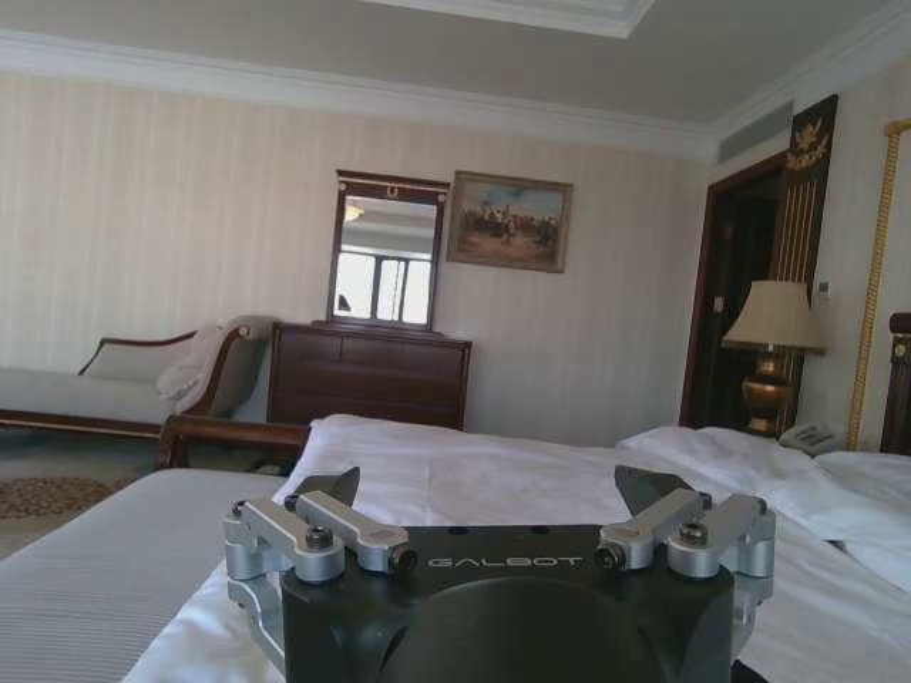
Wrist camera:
Am I right that the framed painting at pixel (507, 221) is wider than 1 foot?
Yes.

From where this photo was taken, how far away is the framed painting at pixel (507, 221)?
About 12.4 feet from the camera.

How long would a straight line from the white sheet at pixel (833, 622) to the framed painting at pixel (507, 221) be?
Looks like 10.7 feet.

How far into the scene is the dark dresser at pixel (352, 370), counting from the camera?
Somewhere near 10.8 feet.

